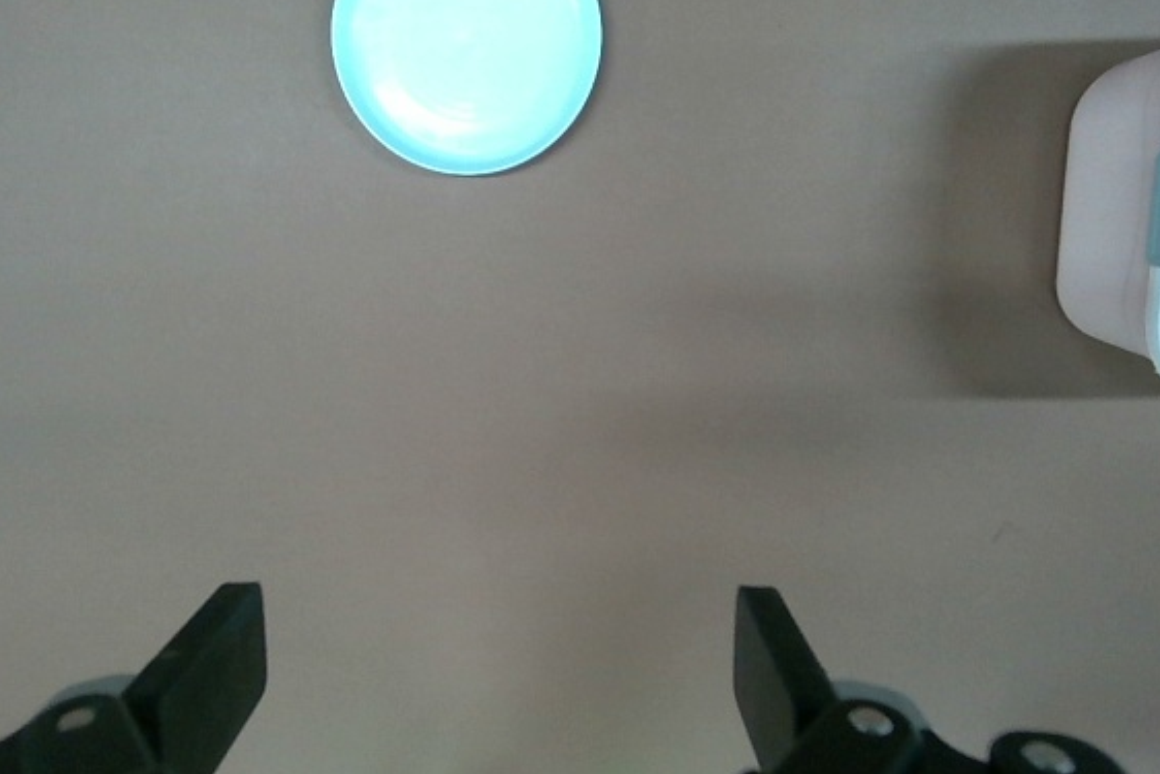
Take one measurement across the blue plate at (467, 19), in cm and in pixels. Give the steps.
Actual span ~ 18.5 cm
Edges: (333, 34), (601, 34)
Apparent span = 601 - 333 = 268 px
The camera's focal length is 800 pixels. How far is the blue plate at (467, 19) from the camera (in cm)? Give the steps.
Depth = focal length * actual span / apparent span = 800 * 18.5 / 268 = 55.2 cm
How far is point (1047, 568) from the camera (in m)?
0.62
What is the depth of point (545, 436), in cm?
61.0
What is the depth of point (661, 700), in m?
0.65
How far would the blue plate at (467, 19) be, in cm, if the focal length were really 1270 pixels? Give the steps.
Depth = focal length * actual span / apparent span = 1270 * 18.5 / 268 = 87.7 cm
